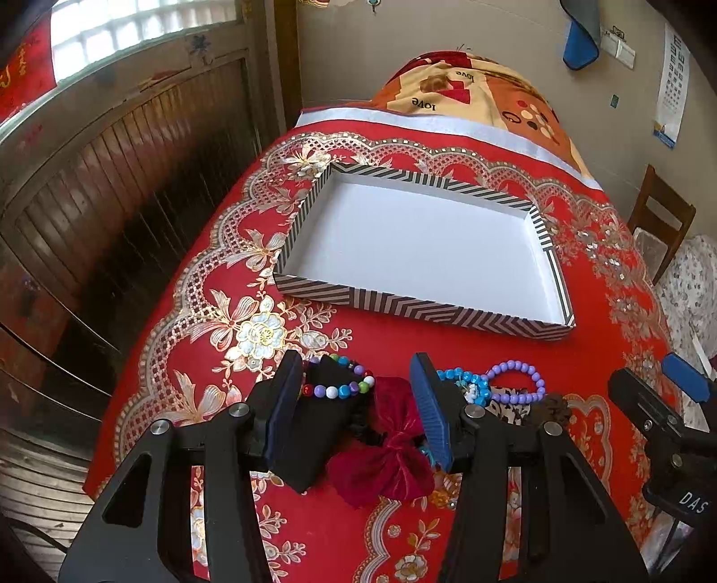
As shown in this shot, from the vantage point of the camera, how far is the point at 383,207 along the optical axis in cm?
37.2

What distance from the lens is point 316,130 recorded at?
0.463m

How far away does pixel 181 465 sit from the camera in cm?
6.0

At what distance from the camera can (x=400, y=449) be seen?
18.0 centimetres

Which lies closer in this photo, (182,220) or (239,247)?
(239,247)

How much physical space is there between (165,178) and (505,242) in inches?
22.07

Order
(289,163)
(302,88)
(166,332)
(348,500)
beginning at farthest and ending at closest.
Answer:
(302,88), (289,163), (166,332), (348,500)

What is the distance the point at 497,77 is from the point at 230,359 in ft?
2.846

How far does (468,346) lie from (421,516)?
16.9 centimetres

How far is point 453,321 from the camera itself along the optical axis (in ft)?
0.853

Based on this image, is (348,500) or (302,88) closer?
(348,500)

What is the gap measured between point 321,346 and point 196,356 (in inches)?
5.21

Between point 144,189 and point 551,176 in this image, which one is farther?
point 551,176

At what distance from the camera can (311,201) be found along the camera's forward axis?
0.339m

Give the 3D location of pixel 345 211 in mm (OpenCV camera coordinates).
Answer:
(-12, -112, 366)

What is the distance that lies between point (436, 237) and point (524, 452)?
0.311 meters

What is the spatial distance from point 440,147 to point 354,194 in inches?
7.84

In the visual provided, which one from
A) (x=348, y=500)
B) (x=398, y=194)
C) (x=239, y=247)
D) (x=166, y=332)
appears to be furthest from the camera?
(x=398, y=194)

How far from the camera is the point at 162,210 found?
386mm

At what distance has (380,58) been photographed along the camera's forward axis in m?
0.574

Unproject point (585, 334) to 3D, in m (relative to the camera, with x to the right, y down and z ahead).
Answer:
(0.297, 0.053, 0.261)

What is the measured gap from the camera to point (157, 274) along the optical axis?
0.406 m

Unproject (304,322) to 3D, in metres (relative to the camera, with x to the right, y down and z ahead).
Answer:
(-0.049, 0.028, 0.271)
